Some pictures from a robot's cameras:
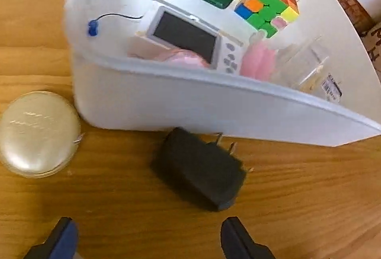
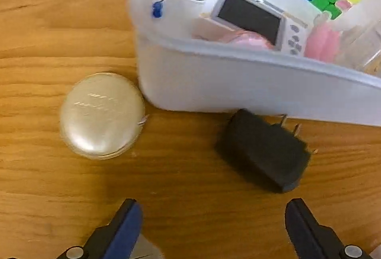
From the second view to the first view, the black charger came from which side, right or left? right
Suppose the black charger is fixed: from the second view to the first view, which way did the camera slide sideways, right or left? right
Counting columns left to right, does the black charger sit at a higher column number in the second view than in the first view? yes
